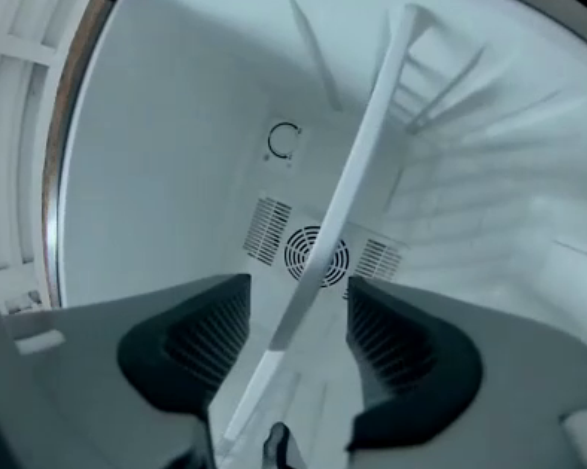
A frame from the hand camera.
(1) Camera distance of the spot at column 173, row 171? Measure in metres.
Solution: Around 0.169 metres.
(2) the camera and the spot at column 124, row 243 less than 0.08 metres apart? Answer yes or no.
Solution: No
